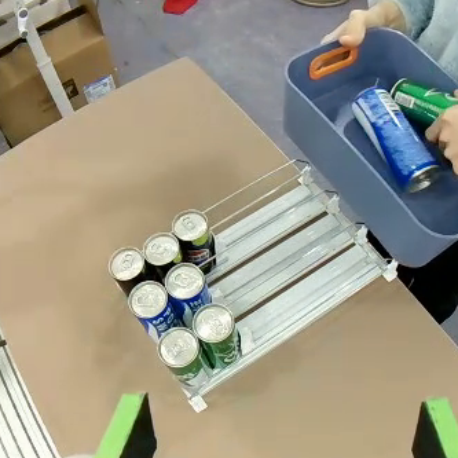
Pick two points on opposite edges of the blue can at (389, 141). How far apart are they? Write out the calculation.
Physical span ≈ 5.1 cm
Edge pixels: (378, 149), (412, 127)
Span in the image = √((412 - 378)² + (149 - 127)²) = 40 px
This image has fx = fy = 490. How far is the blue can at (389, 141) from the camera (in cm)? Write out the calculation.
Depth = focal length × physical span / span in the image = 490 × 5.1 / 40 = 62.5 cm
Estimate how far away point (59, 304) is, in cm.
77.5
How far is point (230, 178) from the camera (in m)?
0.88
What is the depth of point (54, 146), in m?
0.93
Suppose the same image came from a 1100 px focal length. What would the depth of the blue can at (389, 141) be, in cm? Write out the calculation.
Depth = focal length × physical span / span in the image = 1100 × 5.1 / 40 = 140.2 cm
